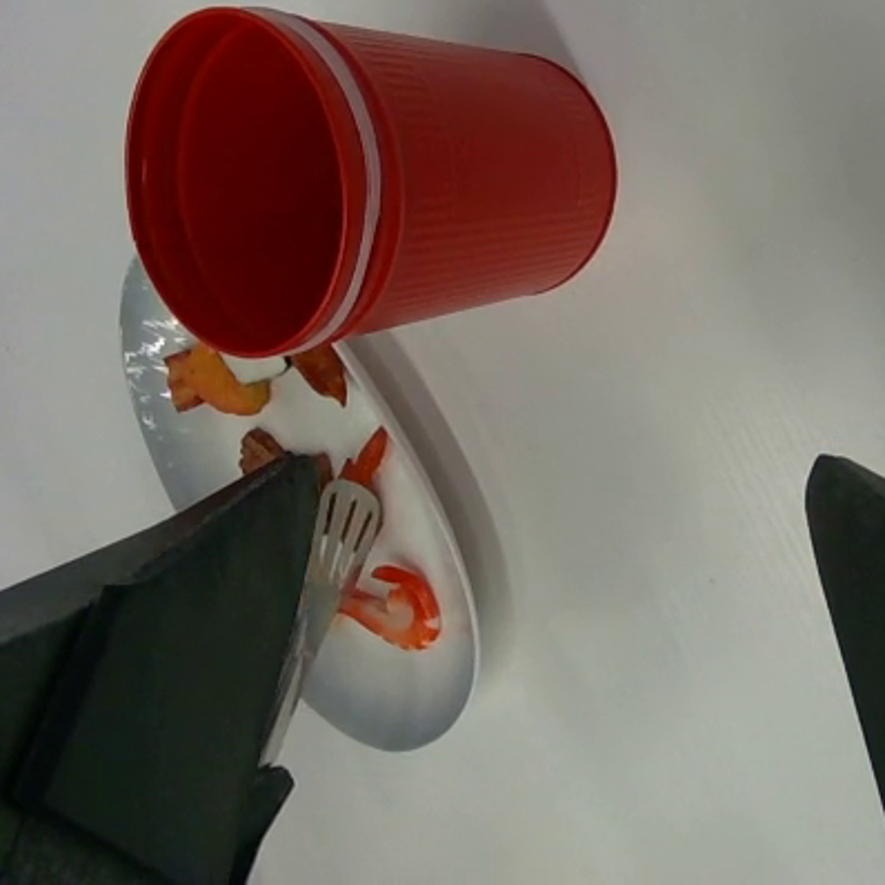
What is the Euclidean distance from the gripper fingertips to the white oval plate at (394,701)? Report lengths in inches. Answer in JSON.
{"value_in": 14.7}
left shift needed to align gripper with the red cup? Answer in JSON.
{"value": true}
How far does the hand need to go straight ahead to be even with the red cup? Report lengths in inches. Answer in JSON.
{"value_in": 4.5}
